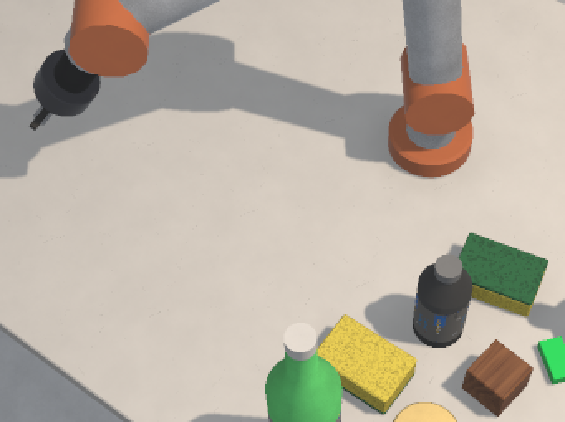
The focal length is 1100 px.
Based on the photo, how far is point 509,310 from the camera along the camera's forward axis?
4.312ft

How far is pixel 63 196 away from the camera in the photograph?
1434 mm

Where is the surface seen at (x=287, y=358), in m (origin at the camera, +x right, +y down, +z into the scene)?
(0.005, 0.135, 0.999)

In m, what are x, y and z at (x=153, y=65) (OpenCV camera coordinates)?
(-0.181, -0.204, 1.547)

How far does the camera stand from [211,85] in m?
1.52

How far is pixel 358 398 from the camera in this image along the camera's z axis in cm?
126.0

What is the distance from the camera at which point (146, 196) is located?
1429mm

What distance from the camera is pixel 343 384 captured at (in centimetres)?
125.9

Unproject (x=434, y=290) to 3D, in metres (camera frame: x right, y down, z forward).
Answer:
(0.168, 0.088, 1.207)

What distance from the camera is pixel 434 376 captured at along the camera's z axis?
127.7 centimetres

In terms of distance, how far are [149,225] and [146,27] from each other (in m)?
0.33

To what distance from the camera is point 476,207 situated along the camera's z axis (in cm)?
139.9

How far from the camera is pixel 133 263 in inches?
54.13
